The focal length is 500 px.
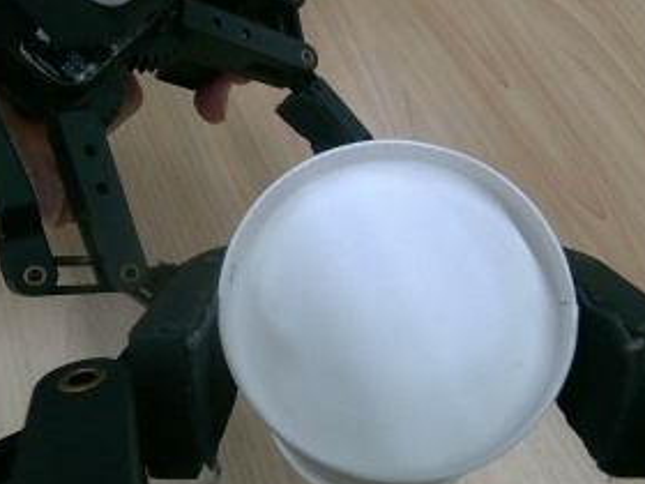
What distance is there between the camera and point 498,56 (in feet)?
1.022

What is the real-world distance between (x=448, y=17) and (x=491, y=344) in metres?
0.303

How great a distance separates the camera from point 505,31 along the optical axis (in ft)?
1.043

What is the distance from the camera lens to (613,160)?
0.282m

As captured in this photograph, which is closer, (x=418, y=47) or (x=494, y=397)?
(x=494, y=397)

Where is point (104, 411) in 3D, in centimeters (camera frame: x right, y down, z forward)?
(-2.6, 2.1, 6.2)

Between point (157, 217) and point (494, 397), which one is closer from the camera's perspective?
point (494, 397)

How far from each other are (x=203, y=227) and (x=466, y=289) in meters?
0.228

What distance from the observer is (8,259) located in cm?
13.1

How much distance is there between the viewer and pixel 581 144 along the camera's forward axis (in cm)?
28.7

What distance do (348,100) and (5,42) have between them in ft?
0.679

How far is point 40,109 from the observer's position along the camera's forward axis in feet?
0.468

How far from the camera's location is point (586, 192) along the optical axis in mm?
277

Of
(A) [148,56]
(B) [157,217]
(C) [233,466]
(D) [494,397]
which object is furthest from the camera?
(B) [157,217]

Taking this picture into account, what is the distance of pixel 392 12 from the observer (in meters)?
0.328

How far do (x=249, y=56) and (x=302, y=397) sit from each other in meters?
0.131

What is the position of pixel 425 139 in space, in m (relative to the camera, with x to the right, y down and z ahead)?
(0.061, -0.061, 0.295)

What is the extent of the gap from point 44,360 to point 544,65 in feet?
1.099

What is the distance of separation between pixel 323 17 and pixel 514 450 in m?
0.281

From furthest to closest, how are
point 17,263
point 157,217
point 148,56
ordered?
point 157,217
point 148,56
point 17,263

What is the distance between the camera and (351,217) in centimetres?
8.3

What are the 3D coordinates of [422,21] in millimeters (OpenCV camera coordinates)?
(65, -143, 324)

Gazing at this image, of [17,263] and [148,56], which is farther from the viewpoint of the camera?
[148,56]
